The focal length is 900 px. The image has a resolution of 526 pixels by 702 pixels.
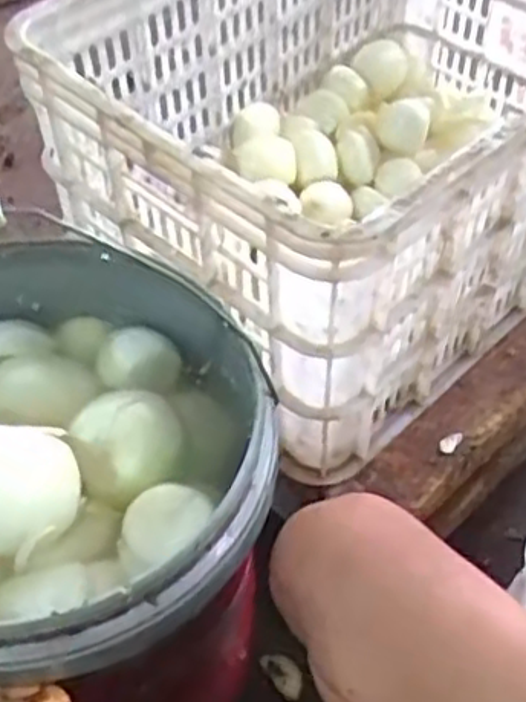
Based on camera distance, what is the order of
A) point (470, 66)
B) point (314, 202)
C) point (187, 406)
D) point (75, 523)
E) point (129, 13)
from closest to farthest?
point (75, 523) < point (187, 406) < point (129, 13) < point (314, 202) < point (470, 66)

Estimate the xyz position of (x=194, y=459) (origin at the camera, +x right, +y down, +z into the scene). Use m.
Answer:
(-0.047, 0.075, 0.623)

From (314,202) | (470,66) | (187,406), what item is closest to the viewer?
(187,406)

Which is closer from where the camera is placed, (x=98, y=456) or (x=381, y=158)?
(x=98, y=456)

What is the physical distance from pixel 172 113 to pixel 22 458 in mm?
404

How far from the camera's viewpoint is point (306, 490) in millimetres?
748

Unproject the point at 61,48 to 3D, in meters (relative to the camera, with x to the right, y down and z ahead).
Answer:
(-0.156, -0.234, 0.738)

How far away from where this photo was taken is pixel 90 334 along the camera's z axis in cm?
69.4

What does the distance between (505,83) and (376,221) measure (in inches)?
18.83

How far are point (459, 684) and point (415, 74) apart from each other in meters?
0.701

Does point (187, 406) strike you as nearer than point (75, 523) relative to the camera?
No

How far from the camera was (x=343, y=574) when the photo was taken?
50.8 cm

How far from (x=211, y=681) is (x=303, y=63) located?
0.594 meters

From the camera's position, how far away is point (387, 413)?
76.5 centimetres

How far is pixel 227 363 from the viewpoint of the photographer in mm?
671

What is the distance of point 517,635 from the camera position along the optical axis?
19.35 inches

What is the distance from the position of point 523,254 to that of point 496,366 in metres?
0.106

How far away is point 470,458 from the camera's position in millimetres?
776

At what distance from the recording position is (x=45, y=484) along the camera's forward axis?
21.65 inches

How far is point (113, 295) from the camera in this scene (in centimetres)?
67.1

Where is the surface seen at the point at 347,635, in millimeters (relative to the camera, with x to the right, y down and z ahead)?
(48, 163, 504)

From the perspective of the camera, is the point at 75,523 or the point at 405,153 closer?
the point at 75,523

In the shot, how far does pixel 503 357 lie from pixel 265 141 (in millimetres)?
308
